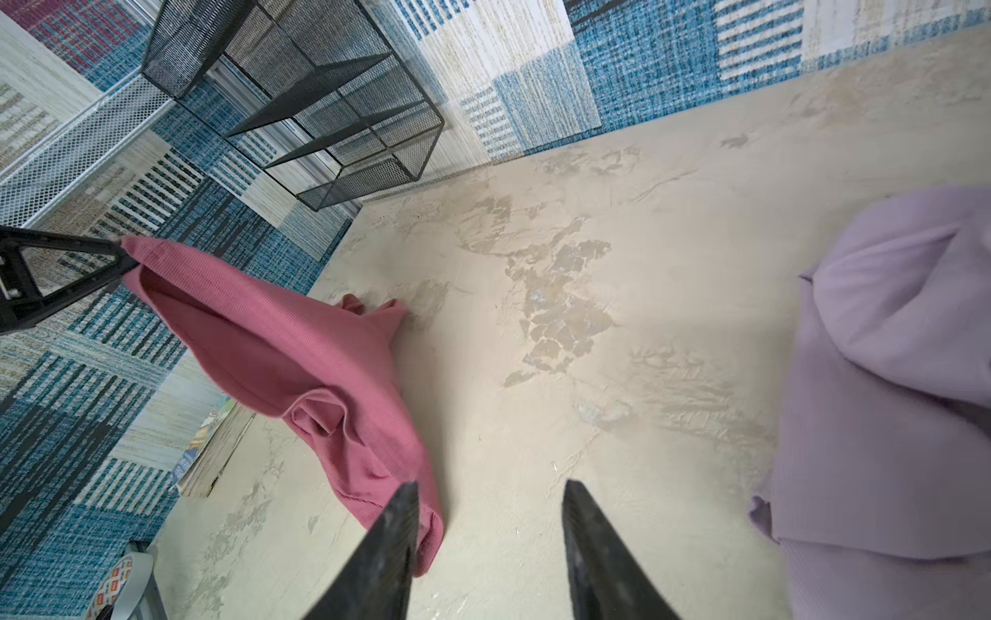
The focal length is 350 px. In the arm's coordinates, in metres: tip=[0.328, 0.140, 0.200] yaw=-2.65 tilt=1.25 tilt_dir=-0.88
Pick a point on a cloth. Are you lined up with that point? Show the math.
Cloth: at (294, 354)
Where the gripper would land if lowered straight down: (644, 576)
Error right in the image ≈ -0.226 m
Error up in the image ≈ 0.154 m
Image right, in the arm's axes = (cos(yaw), sin(yaw)) = (cos(-2.65), sin(-2.65)) = (-0.882, -0.472)
Image up, in the arm's axes = (-sin(yaw), cos(yaw)) = (0.472, -0.882)
Move = error right × image right + error up × image up = -0.226 × (-0.882, -0.472) + 0.154 × (0.472, -0.882) = (0.272, -0.029) m
New position = tip + move = (0.328, 0.140) + (0.272, -0.029) = (0.600, 0.111) m
Length of the move = √(0.272² + (-0.029)²) = 0.274 m
Lined up (within 0.02 m)? 0.274 ≥ 0.02, so no
